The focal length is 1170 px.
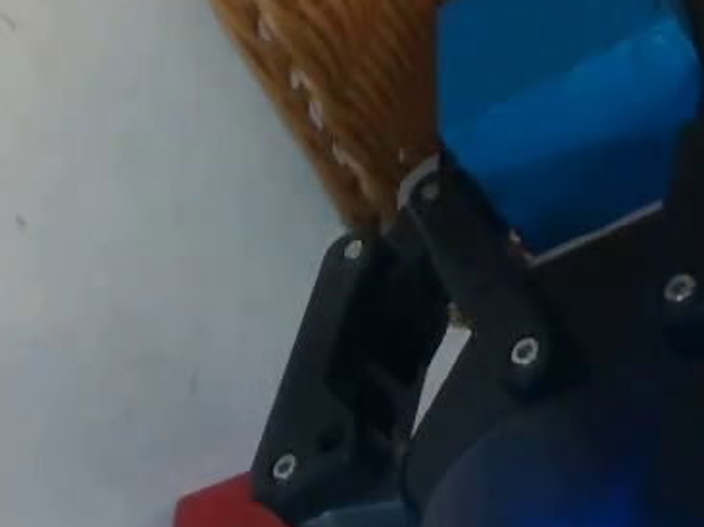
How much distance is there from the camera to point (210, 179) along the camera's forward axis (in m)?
0.353

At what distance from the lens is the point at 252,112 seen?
0.336 m

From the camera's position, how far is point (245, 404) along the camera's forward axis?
42.2 centimetres

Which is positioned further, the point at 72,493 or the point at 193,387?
the point at 72,493

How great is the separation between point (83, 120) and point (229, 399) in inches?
4.91

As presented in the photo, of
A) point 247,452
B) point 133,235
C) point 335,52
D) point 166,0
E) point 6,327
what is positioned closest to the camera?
point 335,52

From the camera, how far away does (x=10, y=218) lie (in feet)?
1.191

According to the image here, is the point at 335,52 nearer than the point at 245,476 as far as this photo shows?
Yes

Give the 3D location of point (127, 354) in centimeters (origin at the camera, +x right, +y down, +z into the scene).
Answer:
(-7.5, 3.0, 40.4)

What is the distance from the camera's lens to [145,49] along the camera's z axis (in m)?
0.323

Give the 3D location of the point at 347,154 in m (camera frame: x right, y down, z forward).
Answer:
(-0.001, -0.025, 0.270)

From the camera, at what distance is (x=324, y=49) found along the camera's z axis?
26.0 centimetres

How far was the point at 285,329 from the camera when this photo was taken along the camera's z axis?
1.301ft

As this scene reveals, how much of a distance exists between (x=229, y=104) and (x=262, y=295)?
0.075 m

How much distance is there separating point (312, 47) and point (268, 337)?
0.527 ft

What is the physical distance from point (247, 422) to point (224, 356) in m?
0.035

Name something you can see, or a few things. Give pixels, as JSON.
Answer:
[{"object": "blue cube", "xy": [572, 91]}]

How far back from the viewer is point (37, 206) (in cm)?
36.0
